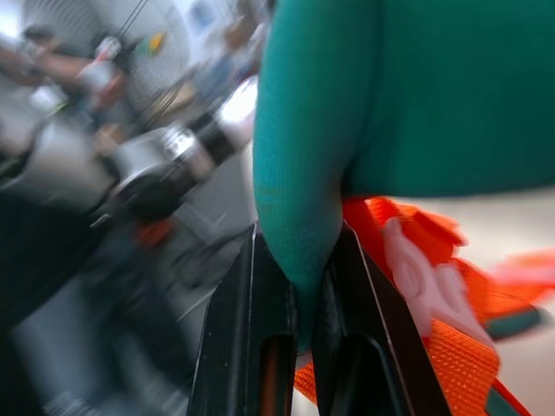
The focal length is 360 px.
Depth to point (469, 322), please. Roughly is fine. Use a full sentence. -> Looking through the camera, point (469, 322) is about 10 centimeters away.
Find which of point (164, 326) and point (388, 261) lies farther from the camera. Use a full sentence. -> Between point (164, 326) and point (388, 261), the one lying at greater depth is point (164, 326).
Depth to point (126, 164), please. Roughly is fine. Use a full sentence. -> Point (126, 164) is at a depth of 33 centimeters.
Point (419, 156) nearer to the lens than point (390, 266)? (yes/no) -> Yes
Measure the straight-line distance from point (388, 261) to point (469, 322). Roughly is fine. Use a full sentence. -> The distance of point (388, 261) from point (469, 322) is about 3 centimeters.
